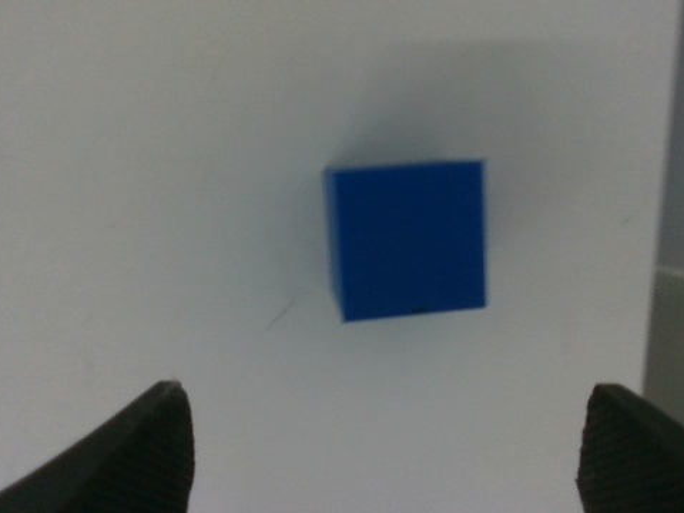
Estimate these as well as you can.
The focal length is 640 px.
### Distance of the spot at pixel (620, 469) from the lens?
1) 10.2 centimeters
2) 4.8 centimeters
1

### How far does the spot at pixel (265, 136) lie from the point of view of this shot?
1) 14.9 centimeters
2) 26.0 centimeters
2

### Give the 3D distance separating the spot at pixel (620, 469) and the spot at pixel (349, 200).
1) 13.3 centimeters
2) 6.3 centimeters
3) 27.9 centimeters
1

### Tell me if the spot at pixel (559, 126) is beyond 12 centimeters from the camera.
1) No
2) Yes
2

